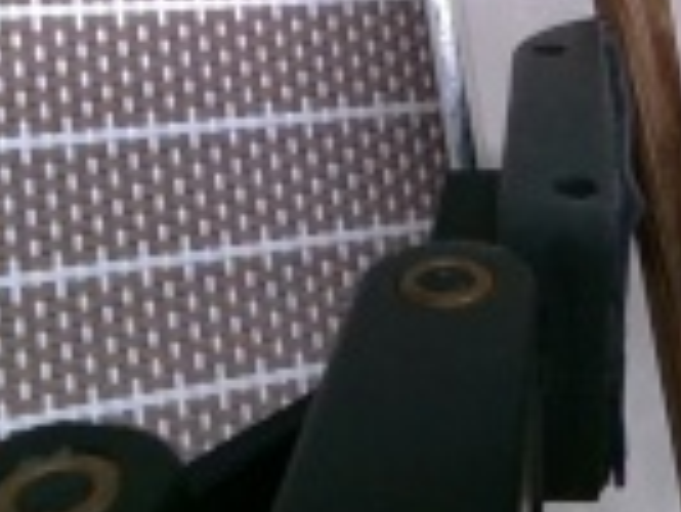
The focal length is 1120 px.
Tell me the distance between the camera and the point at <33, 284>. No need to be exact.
The picture puts the point at <33, 284> at a depth of 11 centimeters.
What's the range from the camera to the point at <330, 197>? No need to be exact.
The distance between the lens and the point at <330, 197> is 12 centimeters.
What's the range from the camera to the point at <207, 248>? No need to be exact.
The picture puts the point at <207, 248> at a depth of 11 centimeters.
